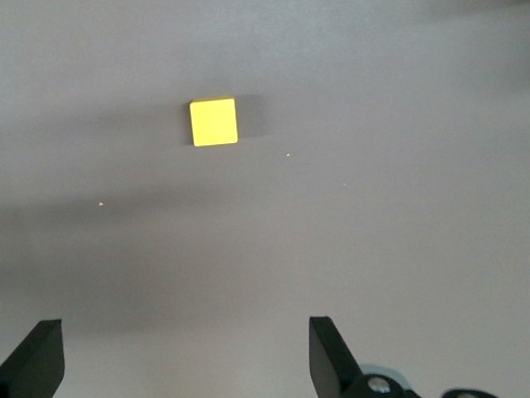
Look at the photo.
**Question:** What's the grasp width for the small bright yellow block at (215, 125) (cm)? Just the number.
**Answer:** 4.8

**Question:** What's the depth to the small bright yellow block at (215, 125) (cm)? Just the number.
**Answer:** 46.6

